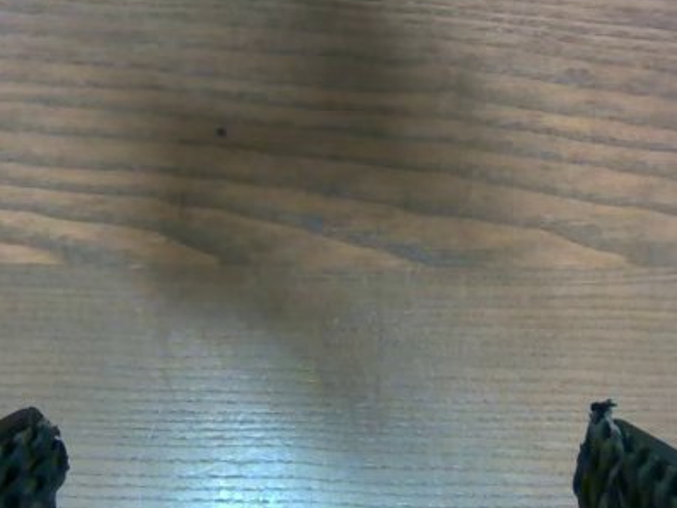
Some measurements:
what is distance between the spot at pixel [314, 155] and the spot at pixel [403, 74]
(in inches)
2 in

please estimate depth for the spot at pixel [108, 31]
(in inches)
9 in

I want to know how far the spot at pixel [314, 70] is from the camera. (in inches)
9 in

Where along the depth axis is the spot at pixel [403, 74], counting from the camera (inches)?
9 in

